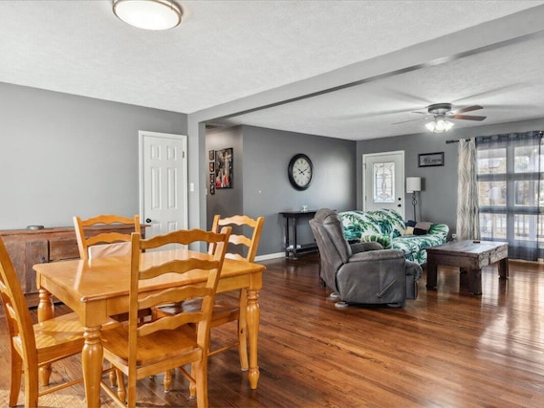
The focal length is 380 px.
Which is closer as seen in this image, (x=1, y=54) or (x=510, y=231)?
(x=1, y=54)

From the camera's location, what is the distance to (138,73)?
149 inches

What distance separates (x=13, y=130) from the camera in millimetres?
4163

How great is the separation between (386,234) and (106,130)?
4272mm

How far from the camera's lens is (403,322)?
139 inches

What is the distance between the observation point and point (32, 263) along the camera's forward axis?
3.92 m

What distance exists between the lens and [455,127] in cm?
717

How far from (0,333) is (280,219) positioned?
4.72 m

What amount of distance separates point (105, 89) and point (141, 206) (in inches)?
61.7

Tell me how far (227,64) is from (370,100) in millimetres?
2332

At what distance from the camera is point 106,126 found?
4825 millimetres

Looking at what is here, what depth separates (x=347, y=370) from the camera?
2.56m

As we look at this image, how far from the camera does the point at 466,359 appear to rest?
270 cm

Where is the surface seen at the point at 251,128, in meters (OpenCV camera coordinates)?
(-0.36, -1.36, 6.80)

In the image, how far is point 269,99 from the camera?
14.4 ft

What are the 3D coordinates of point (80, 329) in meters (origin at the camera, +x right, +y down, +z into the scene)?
(-1.03, 0.68, 2.04)

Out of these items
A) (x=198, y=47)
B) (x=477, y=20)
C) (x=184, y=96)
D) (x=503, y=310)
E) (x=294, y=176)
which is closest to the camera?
(x=477, y=20)

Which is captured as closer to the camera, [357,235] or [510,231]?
[357,235]

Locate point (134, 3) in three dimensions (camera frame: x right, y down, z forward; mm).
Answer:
(-860, -1255, 2357)

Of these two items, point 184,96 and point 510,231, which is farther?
point 510,231

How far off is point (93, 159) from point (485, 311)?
4797 mm

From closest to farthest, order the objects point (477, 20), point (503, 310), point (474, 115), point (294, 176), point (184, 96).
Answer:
1. point (477, 20)
2. point (503, 310)
3. point (184, 96)
4. point (474, 115)
5. point (294, 176)

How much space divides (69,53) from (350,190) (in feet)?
21.9
